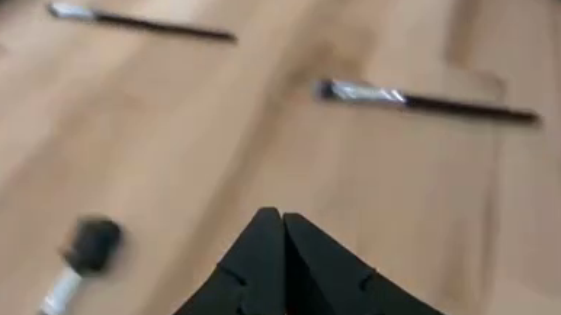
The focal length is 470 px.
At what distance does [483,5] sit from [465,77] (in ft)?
0.348

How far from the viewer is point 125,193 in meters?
0.228

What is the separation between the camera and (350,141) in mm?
268

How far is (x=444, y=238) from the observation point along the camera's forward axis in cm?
22.9

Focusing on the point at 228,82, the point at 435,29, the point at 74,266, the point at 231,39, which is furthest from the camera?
the point at 435,29

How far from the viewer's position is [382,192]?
245 millimetres

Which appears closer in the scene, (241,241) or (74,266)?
(241,241)

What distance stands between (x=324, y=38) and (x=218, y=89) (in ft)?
0.308

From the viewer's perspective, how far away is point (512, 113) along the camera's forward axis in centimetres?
29.5

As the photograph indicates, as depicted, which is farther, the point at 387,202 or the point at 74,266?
the point at 387,202

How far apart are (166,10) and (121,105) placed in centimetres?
10.9

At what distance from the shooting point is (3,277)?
192mm

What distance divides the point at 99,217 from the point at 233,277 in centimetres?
16.6

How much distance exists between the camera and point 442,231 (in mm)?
232

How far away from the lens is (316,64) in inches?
12.37

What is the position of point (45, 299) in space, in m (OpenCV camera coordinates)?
(-0.097, 0.059, 0.187)

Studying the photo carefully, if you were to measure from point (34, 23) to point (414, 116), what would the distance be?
267 mm

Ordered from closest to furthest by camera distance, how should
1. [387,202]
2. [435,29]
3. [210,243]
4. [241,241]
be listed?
[241,241] → [210,243] → [387,202] → [435,29]

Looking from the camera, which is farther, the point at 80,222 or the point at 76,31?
the point at 76,31

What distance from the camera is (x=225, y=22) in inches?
13.41

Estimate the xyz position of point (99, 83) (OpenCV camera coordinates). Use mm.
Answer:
(-113, -46, 283)

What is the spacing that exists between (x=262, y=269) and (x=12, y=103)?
0.249 m

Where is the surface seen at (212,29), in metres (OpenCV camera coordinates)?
(-0.049, -0.091, 0.331)
